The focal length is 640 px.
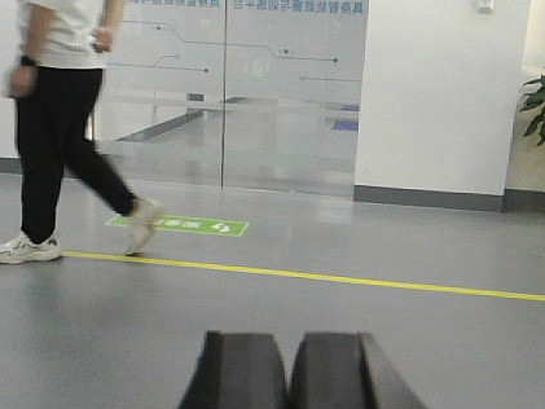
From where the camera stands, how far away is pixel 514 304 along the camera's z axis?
251.8 cm

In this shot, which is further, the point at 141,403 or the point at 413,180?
the point at 413,180

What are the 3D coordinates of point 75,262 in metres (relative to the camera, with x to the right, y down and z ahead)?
(-0.850, 0.251, 2.791)

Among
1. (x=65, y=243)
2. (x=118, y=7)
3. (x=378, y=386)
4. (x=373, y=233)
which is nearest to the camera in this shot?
(x=378, y=386)

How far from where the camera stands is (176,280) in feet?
8.662

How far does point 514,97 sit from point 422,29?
68.3 cm

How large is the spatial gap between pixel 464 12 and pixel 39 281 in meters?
2.752

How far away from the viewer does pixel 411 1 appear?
375.8cm

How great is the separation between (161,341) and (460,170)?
244.7cm

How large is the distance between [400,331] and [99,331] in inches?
41.09

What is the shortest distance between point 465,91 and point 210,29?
1619mm

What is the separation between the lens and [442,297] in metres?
2.579

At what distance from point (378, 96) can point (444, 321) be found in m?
1.906

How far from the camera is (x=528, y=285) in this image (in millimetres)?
2740

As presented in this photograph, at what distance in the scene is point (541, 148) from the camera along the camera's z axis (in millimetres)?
3927

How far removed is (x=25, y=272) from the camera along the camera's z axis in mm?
2657

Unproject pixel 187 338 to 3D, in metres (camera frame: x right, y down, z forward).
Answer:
(-0.285, 0.450, 2.143)

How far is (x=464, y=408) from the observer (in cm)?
179.7

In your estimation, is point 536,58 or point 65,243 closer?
point 65,243

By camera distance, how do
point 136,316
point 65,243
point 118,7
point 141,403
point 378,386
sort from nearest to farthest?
point 378,386 < point 141,403 < point 136,316 < point 118,7 < point 65,243

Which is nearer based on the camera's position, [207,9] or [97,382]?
[97,382]

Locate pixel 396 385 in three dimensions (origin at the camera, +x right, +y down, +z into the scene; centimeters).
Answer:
(2.0, 3.0, 10.4)

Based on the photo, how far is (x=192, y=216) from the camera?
3.526 m
